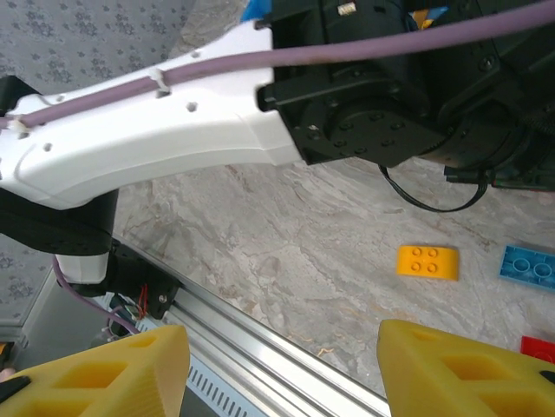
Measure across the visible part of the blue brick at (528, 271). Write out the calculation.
Physical span: about 3.1 cm
Edge pixels: (526, 283), (533, 251)
Span in pixels = sqrt((533 - 526)^2 + (283 - 251)^2) = 33 px
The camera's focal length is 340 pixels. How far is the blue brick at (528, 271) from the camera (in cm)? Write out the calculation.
Depth = focal length * physical span / span in pixels = 340 * 3.1 / 33 = 31.9 cm
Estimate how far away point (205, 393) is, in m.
0.464
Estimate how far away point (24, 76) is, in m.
0.649
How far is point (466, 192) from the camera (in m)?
0.377
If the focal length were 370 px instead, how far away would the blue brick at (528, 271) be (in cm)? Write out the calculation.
Depth = focal length * physical span / span in pixels = 370 * 3.1 / 33 = 34.8 cm
